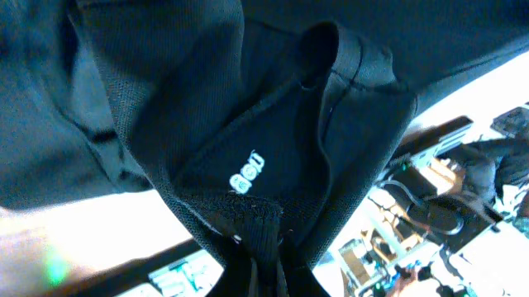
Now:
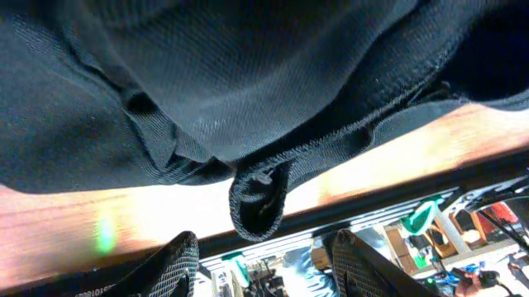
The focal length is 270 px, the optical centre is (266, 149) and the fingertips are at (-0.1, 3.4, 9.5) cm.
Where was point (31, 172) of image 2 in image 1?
[18, 193]
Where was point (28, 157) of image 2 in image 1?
[17, 182]
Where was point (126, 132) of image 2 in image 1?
[88, 158]
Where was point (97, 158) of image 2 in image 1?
[68, 178]
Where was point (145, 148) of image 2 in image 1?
[102, 168]
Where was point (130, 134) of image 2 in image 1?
[91, 159]
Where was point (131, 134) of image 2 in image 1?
[91, 159]
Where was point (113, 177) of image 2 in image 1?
[80, 190]
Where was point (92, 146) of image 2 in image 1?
[63, 170]
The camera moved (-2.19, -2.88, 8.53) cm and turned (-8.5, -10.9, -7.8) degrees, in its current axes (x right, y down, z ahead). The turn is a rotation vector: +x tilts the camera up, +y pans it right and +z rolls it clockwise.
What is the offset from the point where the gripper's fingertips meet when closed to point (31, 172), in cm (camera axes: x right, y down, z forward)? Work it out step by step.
In image 1: (18, 193)
Lens distortion: small
With the camera's turn undone = (18, 193) rotated by (8.5, 10.9, 7.8) degrees = (100, 123)
Shift in x = 100 - 31 = 69 px
Pixels from centre = 100 - 266 = -166 px
Depth = (focal length · move right - pixels from centre · move ahead) / shift = (270 · (-2.19) - (-166) · 8.53) / 69 = (-591.3 - (-1415.98)) / 69 = 824.68 / 69 = 12.0 cm
Right of the camera ≈ -10.6 cm
Down from the camera ≈ 1.0 cm
From the fingertips = (right, down, depth) - fingertips = (-10.6, 1.0, 12.0) - (-0.1, 3.4, 9.5) = (-10.5, -2.4, 2.5) cm
Is that point where the fingertips would close? no
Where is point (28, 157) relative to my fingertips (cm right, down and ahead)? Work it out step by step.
In image 1: (17, 182)
Lens distortion: small
With the camera's turn undone = (17, 182) rotated by (8.5, 10.9, 7.8) degrees = (99, 114)
Shift in x = 99 - 28 = 71 px
Pixels from centre = 99 - 266 = -167 px
Depth = (focal length · move right - pixels from centre · move ahead) / shift = (270 · (-2.19) - (-167) · 8.53) / 71 = (-591.3 - (-1424.51)) / 71 = 833.21 / 71 = 11.7 cm
Right of the camera ≈ -10.5 cm
Down from the camera ≈ 0.4 cm
From the fingertips = (right, down, depth) - fingertips = (-10.5, 0.4, 11.7) - (-0.1, 3.4, 9.5) = (-10.4, -3.0, 2.2) cm
Is that point where the fingertips would close? no
